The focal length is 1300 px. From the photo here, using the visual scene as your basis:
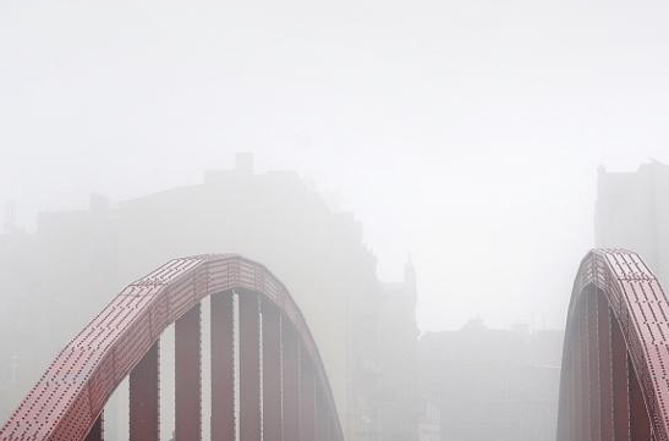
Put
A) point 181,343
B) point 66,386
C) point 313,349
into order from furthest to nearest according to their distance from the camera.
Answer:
point 313,349, point 181,343, point 66,386

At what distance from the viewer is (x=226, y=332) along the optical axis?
21.5 meters

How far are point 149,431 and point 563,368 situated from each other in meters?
17.0

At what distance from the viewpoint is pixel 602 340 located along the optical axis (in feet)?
62.6

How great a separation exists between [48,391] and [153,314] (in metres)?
2.70

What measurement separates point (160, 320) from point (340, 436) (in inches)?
688

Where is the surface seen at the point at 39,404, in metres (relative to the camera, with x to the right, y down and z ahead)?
(-3.07, 1.93, 13.70)

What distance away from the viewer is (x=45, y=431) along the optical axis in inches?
515

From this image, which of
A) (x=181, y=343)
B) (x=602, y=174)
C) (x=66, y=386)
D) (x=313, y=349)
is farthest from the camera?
(x=602, y=174)

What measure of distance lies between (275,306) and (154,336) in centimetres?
813

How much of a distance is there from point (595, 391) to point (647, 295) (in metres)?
4.99

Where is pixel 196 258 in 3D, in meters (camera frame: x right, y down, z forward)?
(-2.05, 0.56, 19.36)

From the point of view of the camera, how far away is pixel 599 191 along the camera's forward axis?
75007 mm

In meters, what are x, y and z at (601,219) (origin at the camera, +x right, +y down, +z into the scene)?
(15.32, -0.06, 74.16)

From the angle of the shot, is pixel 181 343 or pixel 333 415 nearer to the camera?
pixel 181 343

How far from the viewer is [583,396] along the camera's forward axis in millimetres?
23251

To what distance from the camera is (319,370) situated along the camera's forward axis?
29844mm

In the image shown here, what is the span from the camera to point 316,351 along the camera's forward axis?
97.2 feet

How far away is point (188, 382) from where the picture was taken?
18.3 meters

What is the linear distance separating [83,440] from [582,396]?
39.0ft

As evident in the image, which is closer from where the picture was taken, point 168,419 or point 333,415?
point 333,415

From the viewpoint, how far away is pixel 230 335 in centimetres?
2159

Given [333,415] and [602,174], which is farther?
[602,174]
